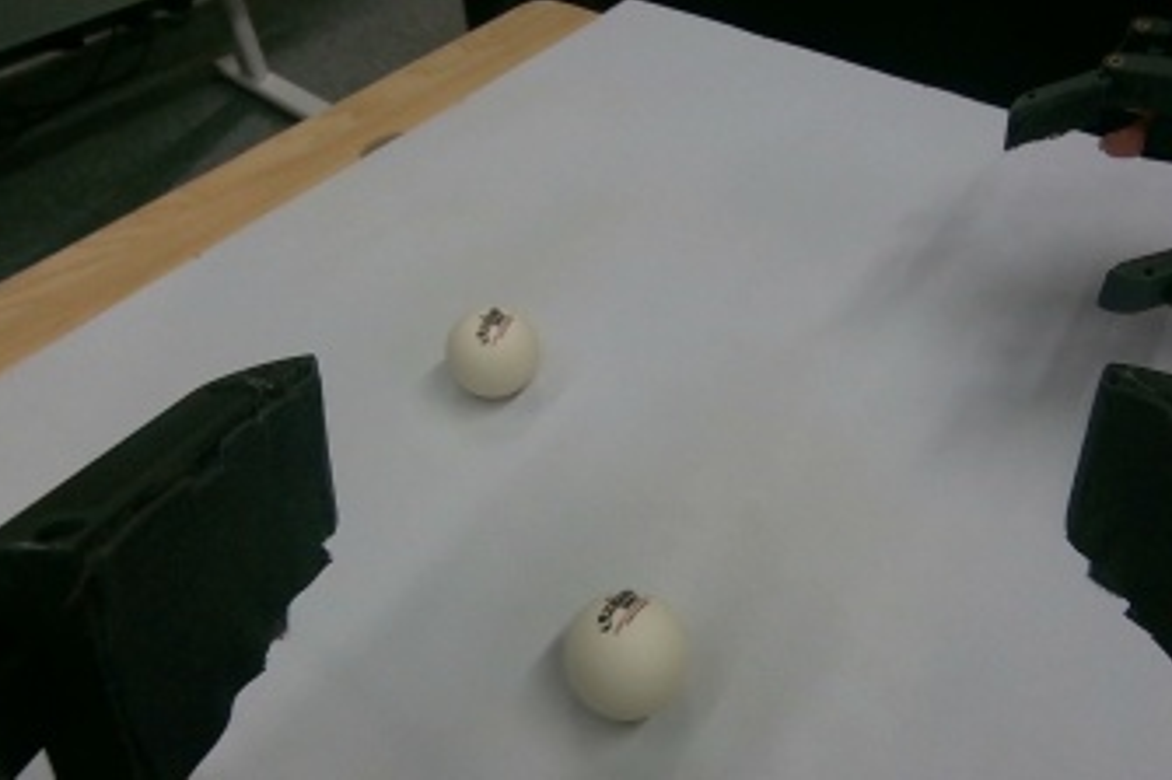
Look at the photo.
is the white ping-pong ball at (x=627, y=638) over 2.3 cm wide
Answer in JSON.
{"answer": true}
Depth reading at the white ping-pong ball at (x=627, y=638) in cm? No need to be exact. Answer in JSON.
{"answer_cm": 23}
